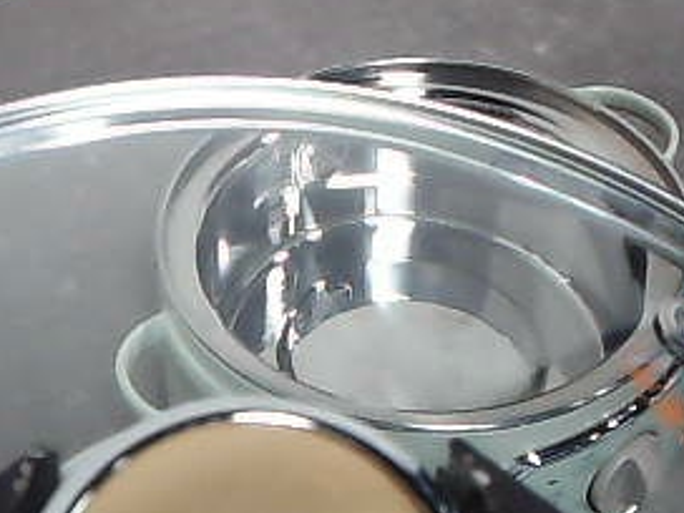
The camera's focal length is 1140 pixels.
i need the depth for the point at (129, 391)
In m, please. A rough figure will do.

~0.46 m

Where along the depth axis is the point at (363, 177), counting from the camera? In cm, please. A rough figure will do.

~58 cm

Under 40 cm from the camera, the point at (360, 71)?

No

